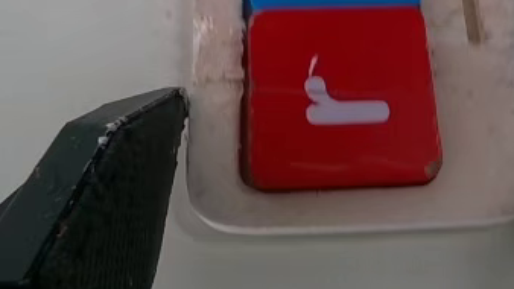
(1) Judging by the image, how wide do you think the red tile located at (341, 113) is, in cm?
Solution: 3.1
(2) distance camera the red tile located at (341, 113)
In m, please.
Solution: 0.098
